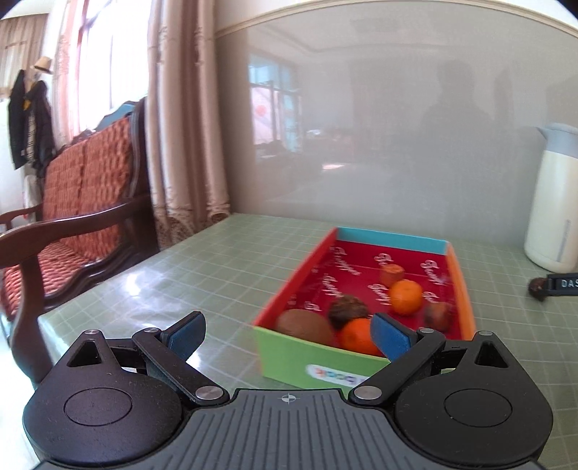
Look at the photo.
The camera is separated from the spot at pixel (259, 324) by 7.3in.
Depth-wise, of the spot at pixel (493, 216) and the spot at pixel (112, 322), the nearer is the spot at pixel (112, 322).
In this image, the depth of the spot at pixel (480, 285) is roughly 11.9in.
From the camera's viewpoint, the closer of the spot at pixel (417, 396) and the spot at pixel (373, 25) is the spot at pixel (417, 396).
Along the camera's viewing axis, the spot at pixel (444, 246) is 12.1in out.
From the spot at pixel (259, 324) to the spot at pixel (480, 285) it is 12.1in.
